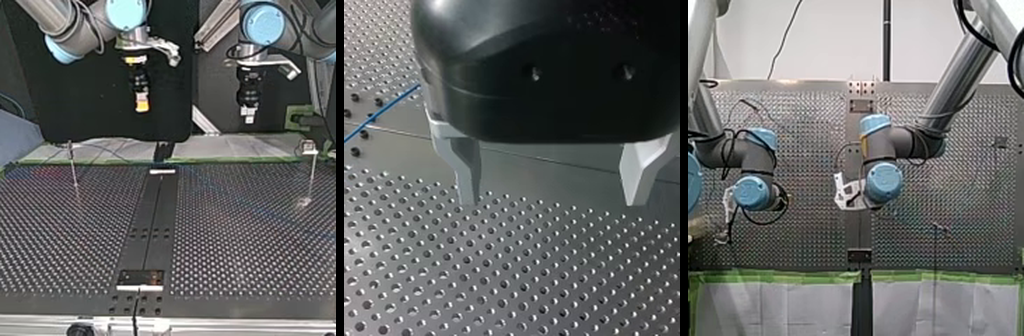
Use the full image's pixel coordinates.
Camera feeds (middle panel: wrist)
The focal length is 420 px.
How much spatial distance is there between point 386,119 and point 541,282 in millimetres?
281

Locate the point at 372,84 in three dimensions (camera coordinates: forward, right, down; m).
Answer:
(0.577, -0.186, -0.111)

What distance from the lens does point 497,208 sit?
475mm

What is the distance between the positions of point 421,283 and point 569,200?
195 millimetres

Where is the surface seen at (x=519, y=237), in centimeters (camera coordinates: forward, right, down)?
(45.3, 0.8, 7.4)

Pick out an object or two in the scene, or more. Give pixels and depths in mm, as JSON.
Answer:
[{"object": "central plate", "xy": [547, 164], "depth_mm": 533}]

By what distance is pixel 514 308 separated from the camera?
0.40 m

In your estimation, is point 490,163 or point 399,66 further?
point 399,66

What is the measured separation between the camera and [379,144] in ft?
1.67

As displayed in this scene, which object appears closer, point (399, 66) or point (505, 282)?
point (505, 282)

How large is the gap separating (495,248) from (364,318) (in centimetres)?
14.0

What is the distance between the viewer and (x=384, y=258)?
41.3 cm

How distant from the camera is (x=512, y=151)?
0.54 m

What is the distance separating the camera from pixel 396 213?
45.0 cm

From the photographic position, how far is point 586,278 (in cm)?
43.5

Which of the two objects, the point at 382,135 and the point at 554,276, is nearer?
the point at 554,276

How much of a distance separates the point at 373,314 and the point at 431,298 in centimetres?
5.1

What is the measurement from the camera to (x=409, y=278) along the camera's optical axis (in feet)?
1.33
